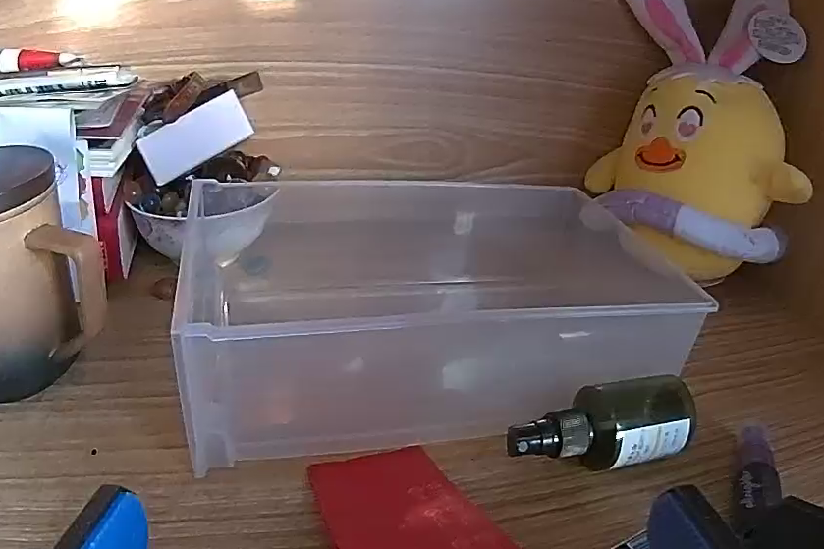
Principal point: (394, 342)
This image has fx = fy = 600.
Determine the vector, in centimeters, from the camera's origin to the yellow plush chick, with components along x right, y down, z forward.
(21.9, -11.9, 39.6)
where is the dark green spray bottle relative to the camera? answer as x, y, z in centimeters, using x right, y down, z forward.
(10.2, 4.6, 25.5)
